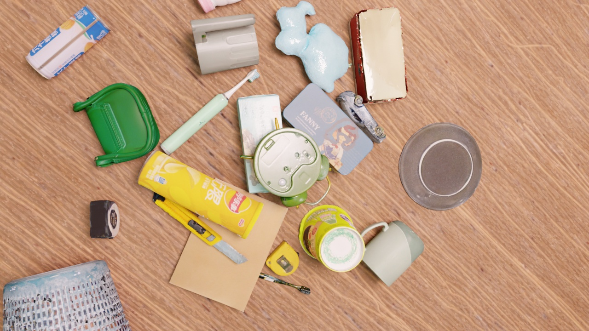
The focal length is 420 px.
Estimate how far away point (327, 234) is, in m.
0.713
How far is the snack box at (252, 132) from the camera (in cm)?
77.1
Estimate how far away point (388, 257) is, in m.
0.766
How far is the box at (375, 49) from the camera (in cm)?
77.8
